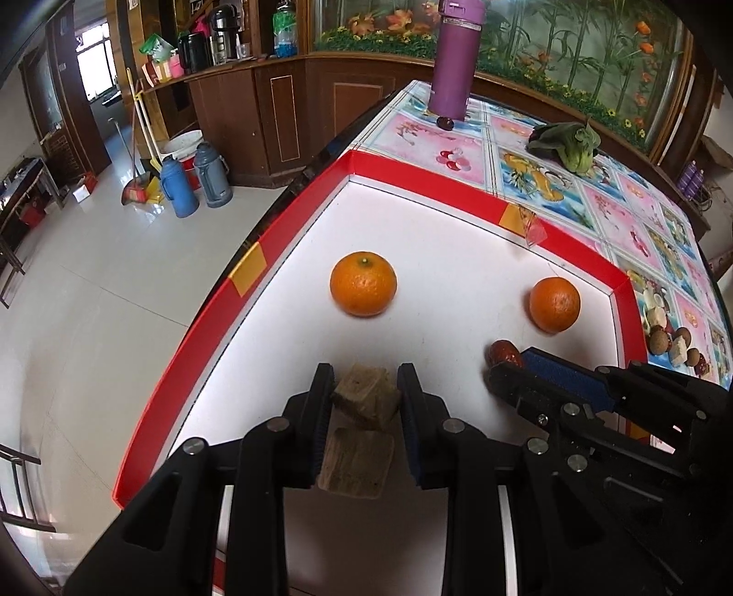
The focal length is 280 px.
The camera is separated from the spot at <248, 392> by 5 inches.
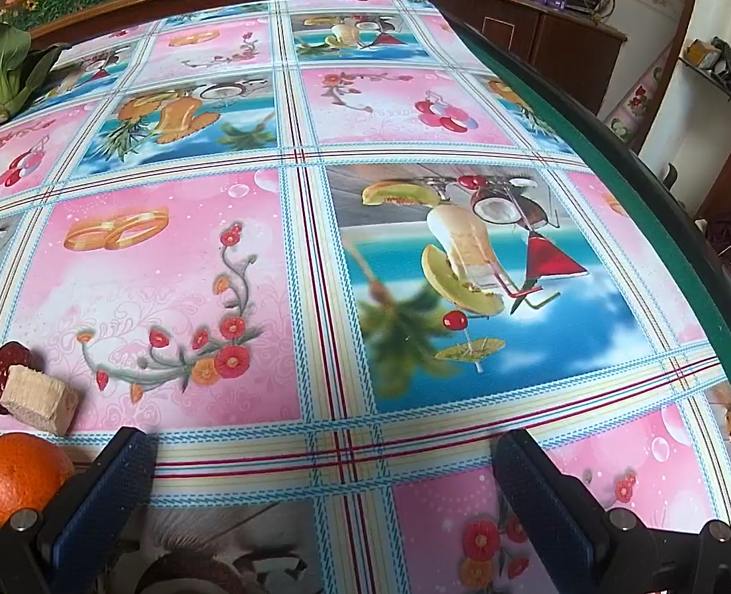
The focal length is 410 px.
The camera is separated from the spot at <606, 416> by 5 inches.
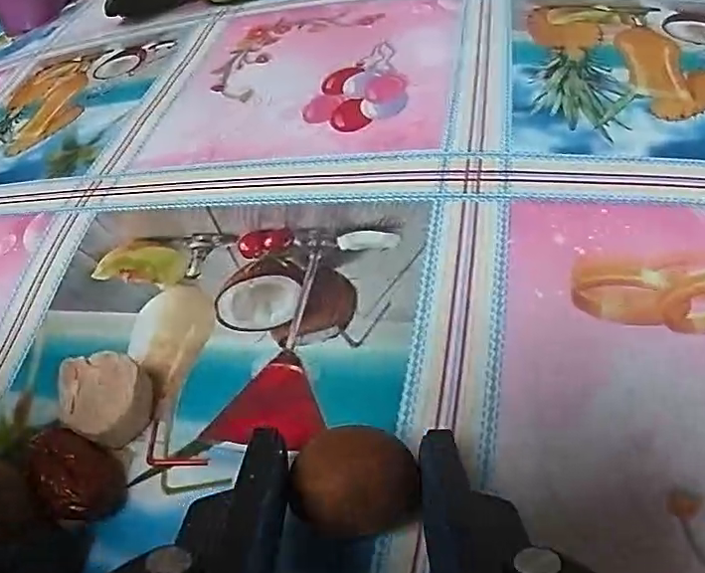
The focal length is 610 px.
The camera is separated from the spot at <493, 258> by 6 inches.
